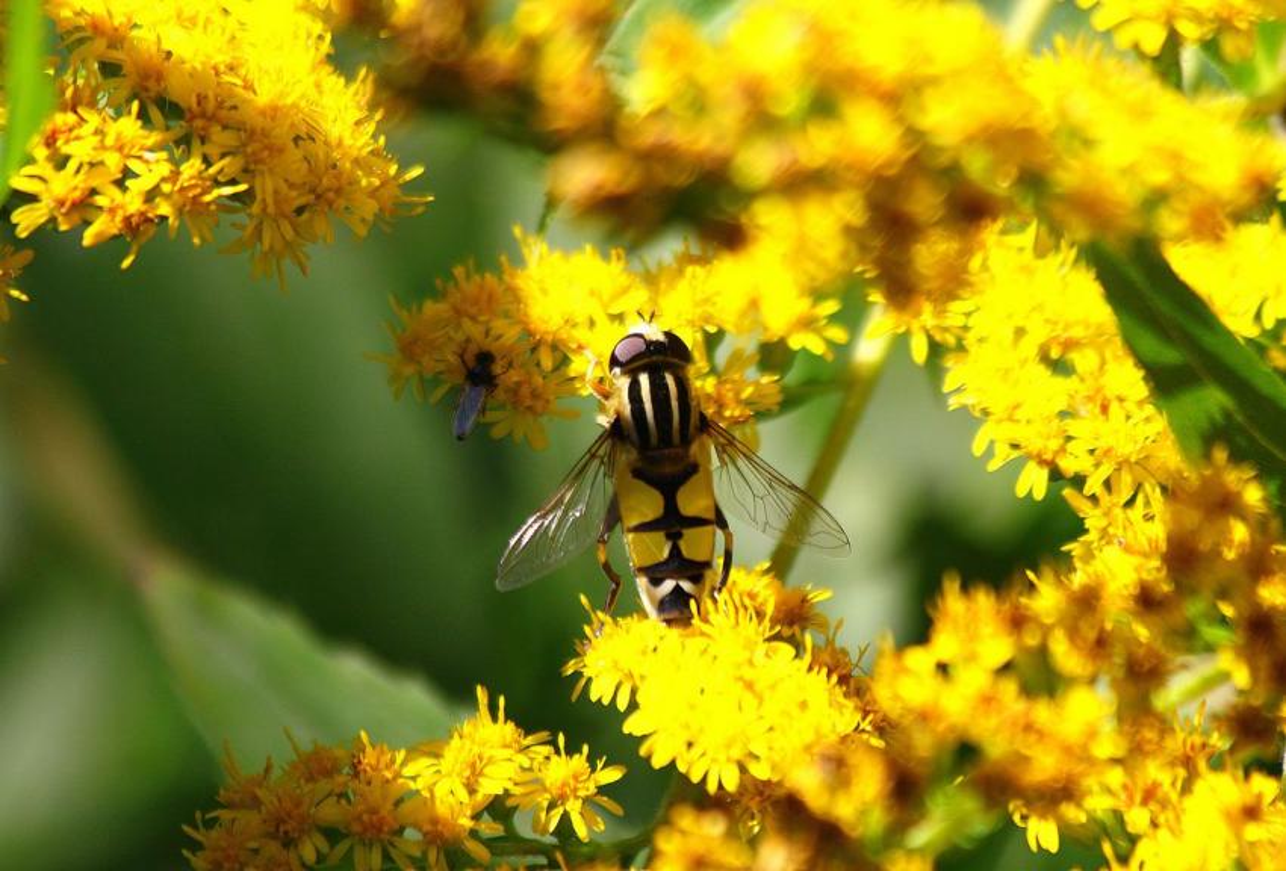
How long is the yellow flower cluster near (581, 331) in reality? It measures roughly 2.3 cm.
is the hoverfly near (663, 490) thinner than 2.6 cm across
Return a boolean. true
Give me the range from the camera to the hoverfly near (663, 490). It's 13.5 cm away.
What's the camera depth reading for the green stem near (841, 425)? 13.3 cm, roughly.
